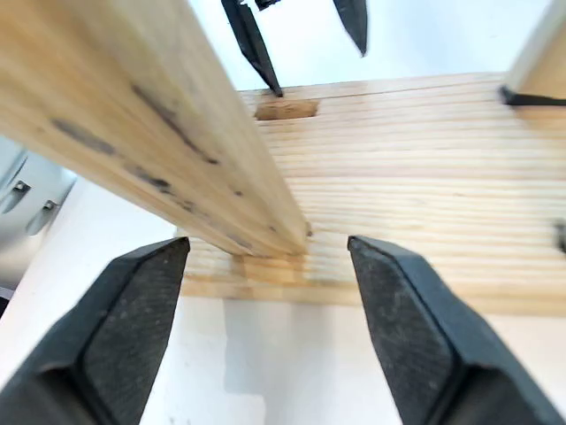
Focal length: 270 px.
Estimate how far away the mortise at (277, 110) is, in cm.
19.5
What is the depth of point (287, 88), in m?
0.198
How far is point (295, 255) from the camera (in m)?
0.131
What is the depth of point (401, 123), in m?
0.153
